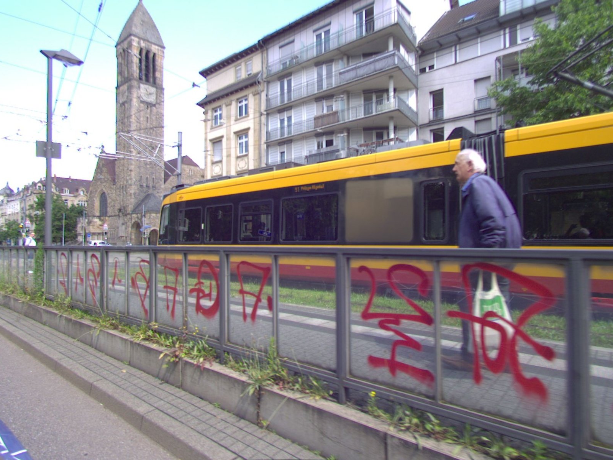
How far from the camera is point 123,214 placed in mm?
74837

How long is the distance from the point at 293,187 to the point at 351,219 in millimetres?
2175

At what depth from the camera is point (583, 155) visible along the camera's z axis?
6358 mm

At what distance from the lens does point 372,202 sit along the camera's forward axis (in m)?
8.91

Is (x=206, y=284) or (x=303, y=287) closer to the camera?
(x=303, y=287)

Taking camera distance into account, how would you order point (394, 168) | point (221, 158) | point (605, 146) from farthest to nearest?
point (221, 158)
point (394, 168)
point (605, 146)

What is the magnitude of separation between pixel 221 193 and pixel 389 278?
6474mm

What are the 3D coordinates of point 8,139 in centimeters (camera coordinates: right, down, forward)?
(-1352, -398, 1677)

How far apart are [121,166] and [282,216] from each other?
248 ft

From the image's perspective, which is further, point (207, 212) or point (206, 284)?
point (207, 212)

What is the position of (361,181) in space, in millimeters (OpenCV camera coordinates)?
(1303, -1121, 9096)

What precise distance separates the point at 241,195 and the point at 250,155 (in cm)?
2366

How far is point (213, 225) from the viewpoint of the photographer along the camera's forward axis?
12806mm

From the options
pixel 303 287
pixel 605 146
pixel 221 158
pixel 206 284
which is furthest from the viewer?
pixel 221 158

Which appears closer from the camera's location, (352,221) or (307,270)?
(352,221)

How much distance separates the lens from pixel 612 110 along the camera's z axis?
245 inches

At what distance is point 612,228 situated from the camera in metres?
7.86

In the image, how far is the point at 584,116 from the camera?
254 inches

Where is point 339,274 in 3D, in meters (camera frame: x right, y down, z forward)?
(0.81, 1.06, 9.40)

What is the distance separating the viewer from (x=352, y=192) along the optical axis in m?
9.27

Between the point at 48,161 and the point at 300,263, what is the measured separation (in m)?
6.05

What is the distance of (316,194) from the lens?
9820 millimetres

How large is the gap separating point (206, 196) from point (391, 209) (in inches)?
276
